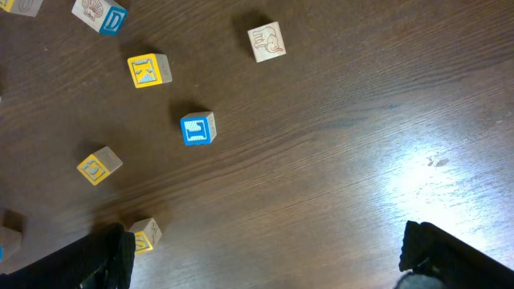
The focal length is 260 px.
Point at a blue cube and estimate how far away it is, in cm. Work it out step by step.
Position in the image: (197, 123)
Opposite edges: (182, 130), (215, 126)
Size in pixels = √((215 - 182)² + (130 - 126)²) = 33 px
Actual size ≈ 3.7 cm
Depth = focal length · actual size / size in pixels = 260 · 3.7 / 33 = 29.2 cm
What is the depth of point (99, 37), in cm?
28.7
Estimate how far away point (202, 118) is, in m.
0.276
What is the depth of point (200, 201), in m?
0.344
